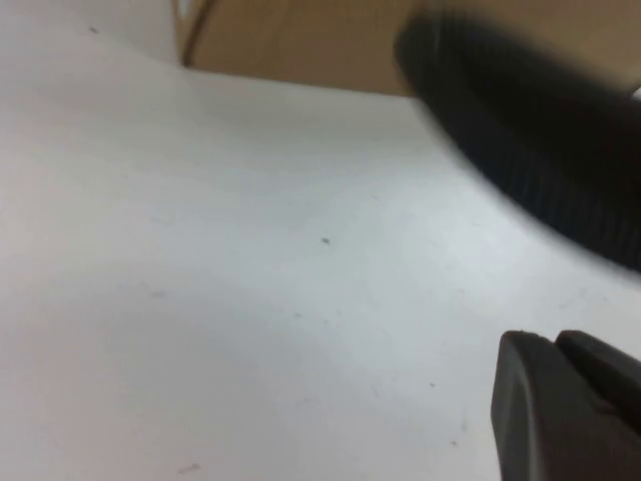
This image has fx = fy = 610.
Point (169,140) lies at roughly 0.304 metres from the camera.
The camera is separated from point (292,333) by 0.296 metres.
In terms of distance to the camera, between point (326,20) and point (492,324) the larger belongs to point (492,324).
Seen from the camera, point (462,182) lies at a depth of 0.381 metres.
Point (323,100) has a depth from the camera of 0.356 metres.
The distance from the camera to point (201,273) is 0.287 metres.
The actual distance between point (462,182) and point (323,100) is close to 0.102 metres.
